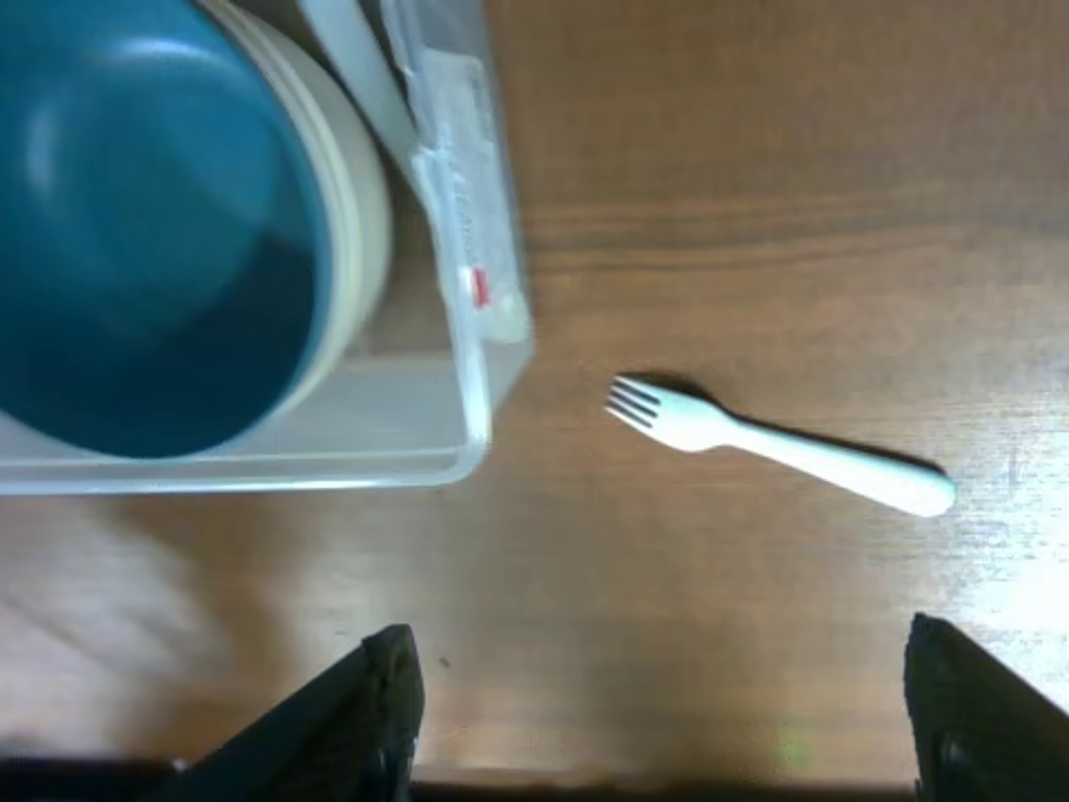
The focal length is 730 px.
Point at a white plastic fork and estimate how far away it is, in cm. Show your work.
Pixel: (678, 419)
Edge pixels: (609, 400), (953, 504)
Apparent size = √((953 - 609)² + (504 - 400)²) = 359 px
True size ≈ 16.1 cm
Distance from the camera = focal length × true size / apparent size = 730 × 16.1 / 359 = 32.7 cm
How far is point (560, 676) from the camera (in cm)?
40.3
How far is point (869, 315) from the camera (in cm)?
30.0
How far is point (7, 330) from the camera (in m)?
0.270
